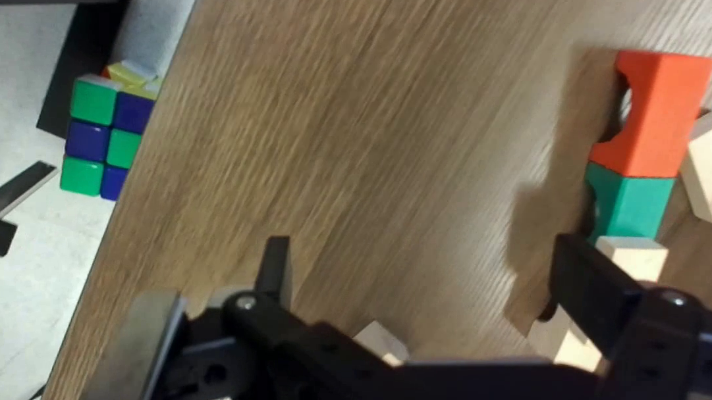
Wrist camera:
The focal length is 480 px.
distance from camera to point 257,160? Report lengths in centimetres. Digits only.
24.4
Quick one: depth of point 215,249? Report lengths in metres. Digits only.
0.258
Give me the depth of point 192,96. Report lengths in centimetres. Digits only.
22.8
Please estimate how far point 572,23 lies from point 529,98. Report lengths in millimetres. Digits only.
41
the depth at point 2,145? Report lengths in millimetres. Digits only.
1076
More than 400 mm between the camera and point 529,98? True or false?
False.
